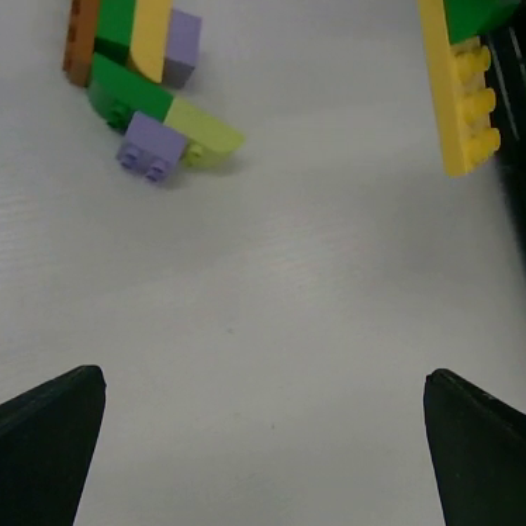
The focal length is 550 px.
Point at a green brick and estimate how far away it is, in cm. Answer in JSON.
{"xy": [118, 4], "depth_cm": 30.1}
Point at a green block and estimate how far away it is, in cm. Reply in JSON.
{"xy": [121, 93], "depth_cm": 29.8}
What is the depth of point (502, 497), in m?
0.095
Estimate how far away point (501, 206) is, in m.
0.452
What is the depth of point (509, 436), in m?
0.095
